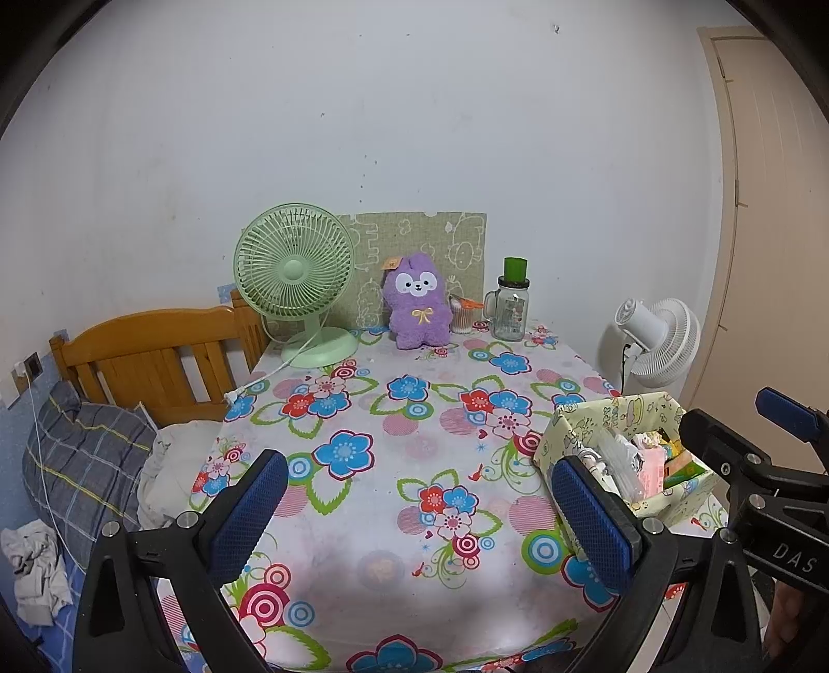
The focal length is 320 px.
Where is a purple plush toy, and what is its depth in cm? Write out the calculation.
Location: (413, 288)
Edges: (390, 306), (445, 296)
Apparent span = √((445 − 390)² + (306 − 296)²) = 56 px
Real span ≈ 12.6 cm
Depth = focal length × real span ÷ apparent span = 320 × 12.6 ÷ 56 = 72.0 cm
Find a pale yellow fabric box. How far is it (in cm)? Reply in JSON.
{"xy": [568, 433], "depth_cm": 30.1}
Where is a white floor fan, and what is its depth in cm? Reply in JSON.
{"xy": [663, 330], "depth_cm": 73.0}
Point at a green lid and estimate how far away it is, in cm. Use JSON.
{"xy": [513, 265], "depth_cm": 65.7}
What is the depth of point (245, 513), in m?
0.078
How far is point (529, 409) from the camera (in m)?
0.498
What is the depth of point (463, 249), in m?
0.759
